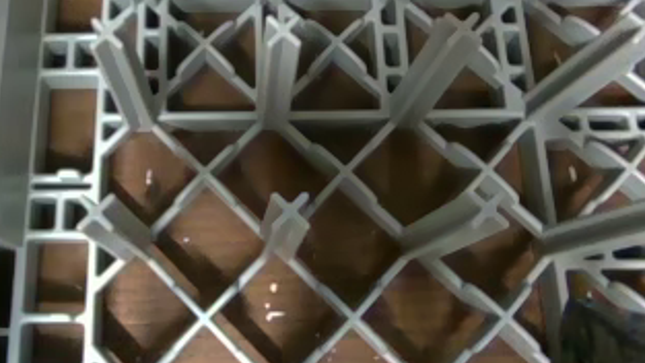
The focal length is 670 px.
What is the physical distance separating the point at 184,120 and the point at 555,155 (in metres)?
0.151

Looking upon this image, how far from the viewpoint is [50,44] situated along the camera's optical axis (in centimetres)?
26.2

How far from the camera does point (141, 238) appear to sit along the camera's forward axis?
0.248m

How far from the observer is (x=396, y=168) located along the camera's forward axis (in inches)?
11.09

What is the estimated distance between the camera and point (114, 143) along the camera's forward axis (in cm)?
25.9

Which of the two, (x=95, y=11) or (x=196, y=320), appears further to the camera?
(x=95, y=11)

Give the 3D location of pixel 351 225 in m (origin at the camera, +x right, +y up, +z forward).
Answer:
(0.010, -0.017, 0.276)

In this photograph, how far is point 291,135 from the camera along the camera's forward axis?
26.8 centimetres

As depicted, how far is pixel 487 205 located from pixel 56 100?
178 millimetres

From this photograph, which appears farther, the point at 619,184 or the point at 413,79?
the point at 619,184

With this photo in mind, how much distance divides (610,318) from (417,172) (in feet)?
0.631

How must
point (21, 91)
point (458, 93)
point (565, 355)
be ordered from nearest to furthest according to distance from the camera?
point (565, 355) → point (21, 91) → point (458, 93)

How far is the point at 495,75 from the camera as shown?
284 millimetres

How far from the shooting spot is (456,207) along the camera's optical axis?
205 millimetres

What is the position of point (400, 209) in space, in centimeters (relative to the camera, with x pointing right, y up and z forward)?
(3.0, -1.1, 27.9)

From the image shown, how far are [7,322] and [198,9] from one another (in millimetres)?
148

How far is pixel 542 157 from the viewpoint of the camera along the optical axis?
0.280m

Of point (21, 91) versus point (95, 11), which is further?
point (95, 11)

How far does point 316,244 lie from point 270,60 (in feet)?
0.299

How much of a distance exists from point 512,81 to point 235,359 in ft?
0.520

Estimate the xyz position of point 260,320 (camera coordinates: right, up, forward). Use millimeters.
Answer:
(-25, -54, 266)

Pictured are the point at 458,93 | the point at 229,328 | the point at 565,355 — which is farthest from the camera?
the point at 458,93

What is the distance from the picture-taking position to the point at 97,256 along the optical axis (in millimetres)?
252
